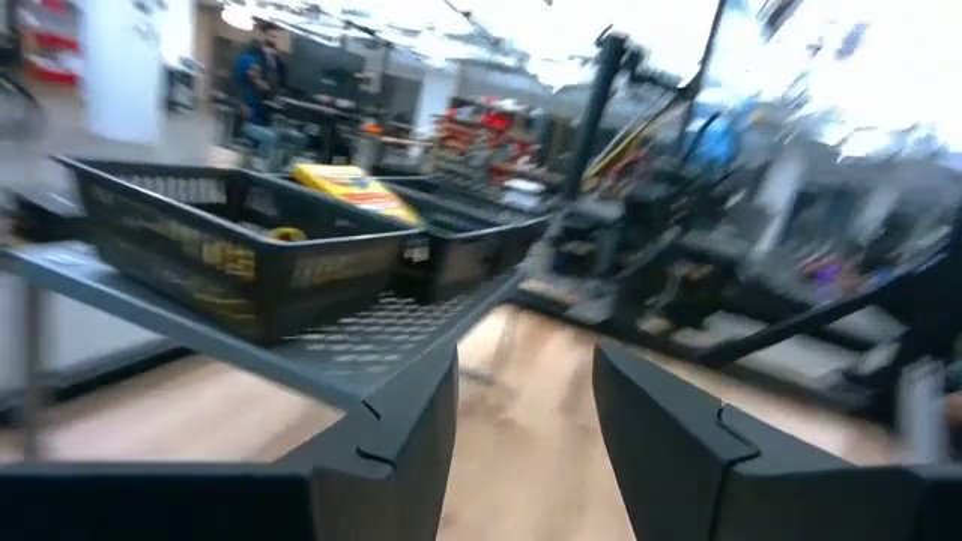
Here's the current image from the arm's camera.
Q: How far should I advance the hand so its fingertips are level with the basket @ 182,218 in centimetres? Roughly is fine.
A: 11 cm.
Q: Say the move that gets the fingers lined up with the basket @ 182,218. In centimetres, please. Roughly is fine.
A: 14 cm left, 1 cm up.
